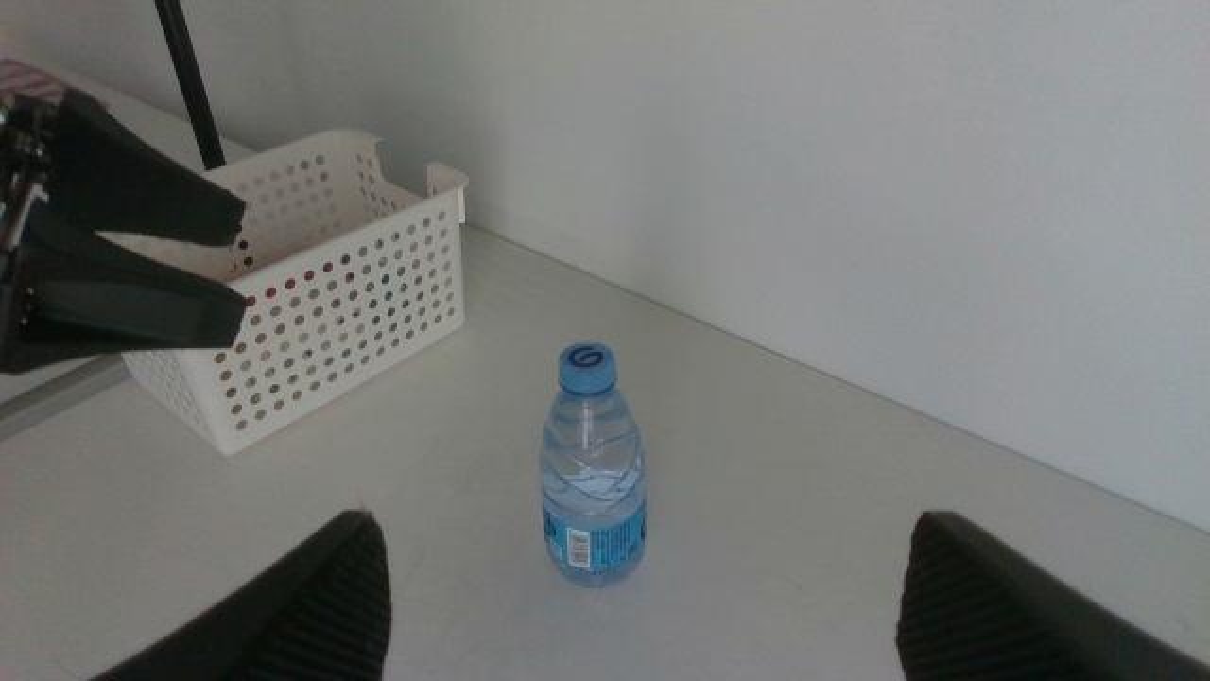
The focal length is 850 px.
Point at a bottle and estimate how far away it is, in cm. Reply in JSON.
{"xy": [596, 470], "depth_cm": 47.2}
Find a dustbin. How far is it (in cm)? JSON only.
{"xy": [303, 284], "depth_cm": 60.9}
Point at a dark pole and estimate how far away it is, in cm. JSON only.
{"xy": [186, 76], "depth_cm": 70.8}
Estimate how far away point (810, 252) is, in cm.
66.7
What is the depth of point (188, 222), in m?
0.338
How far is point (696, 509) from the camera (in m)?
0.592
